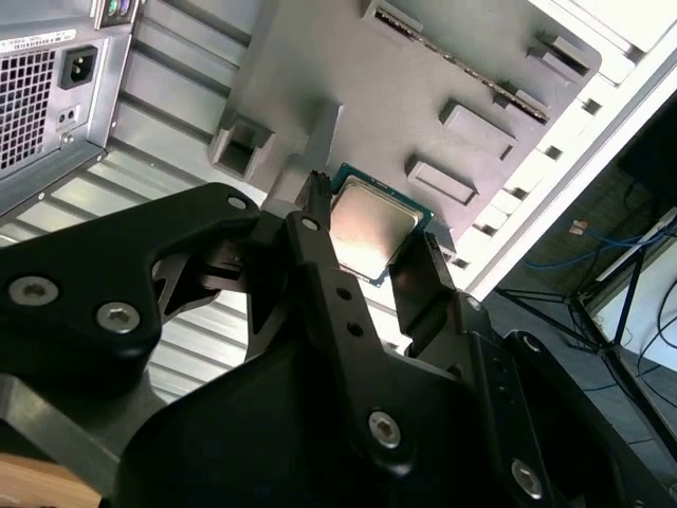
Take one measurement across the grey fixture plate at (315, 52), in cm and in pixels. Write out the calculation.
Real span: about 22.5 cm
Edges: (245, 59), (546, 132)
Span in pixels = sqrt((546 - 245)^2 + (132 - 59)^2) = 310 px
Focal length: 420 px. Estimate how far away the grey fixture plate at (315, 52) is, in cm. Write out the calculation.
Distance from the camera = focal length * real span / span in pixels = 420 * 22.5 / 310 = 30.5 cm
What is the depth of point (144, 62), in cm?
30.0
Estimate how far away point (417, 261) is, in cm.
14.5
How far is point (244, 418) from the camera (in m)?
0.063
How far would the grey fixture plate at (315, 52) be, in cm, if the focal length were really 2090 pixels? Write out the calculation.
Distance from the camera = focal length * real span / span in pixels = 2090 * 22.5 / 310 = 151.7 cm
